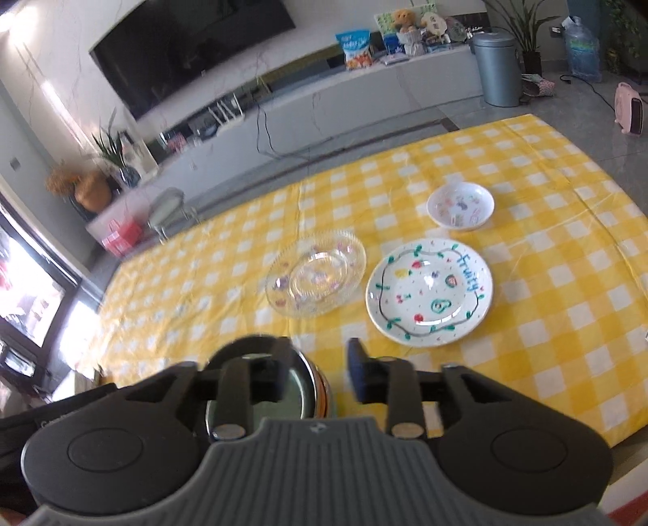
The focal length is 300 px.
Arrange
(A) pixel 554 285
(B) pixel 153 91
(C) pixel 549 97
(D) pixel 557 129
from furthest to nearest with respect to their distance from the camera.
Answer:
(B) pixel 153 91
(C) pixel 549 97
(D) pixel 557 129
(A) pixel 554 285

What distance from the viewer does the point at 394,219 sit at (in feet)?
1.41

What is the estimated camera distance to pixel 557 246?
0.29 meters

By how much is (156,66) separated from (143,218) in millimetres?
1128

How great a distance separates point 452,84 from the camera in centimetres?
132.8

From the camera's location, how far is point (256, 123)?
154.9cm

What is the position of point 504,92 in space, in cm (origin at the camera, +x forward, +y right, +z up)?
(114.7, 95.9, 93.3)

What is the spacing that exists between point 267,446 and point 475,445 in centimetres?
4.2

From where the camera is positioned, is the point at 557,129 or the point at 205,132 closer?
the point at 557,129

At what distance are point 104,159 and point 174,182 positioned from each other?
2.504 ft

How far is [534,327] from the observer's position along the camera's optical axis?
24.9 cm

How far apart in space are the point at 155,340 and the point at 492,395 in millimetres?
543

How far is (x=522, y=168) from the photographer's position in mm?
384

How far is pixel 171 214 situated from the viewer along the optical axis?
1.47 meters

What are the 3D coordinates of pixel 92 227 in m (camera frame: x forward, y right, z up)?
(2.024, -1.913, 0.384)

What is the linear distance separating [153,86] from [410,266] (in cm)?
195.5

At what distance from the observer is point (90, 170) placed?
1858 millimetres

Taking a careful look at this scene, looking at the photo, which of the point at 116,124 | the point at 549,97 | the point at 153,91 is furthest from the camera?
the point at 116,124

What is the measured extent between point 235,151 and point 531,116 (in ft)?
5.22

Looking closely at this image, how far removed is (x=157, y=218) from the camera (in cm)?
149.4

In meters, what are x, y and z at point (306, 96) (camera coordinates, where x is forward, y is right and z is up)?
(1.438, -0.066, 0.950)

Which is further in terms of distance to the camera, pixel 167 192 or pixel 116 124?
pixel 116 124

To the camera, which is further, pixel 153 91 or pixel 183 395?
pixel 153 91
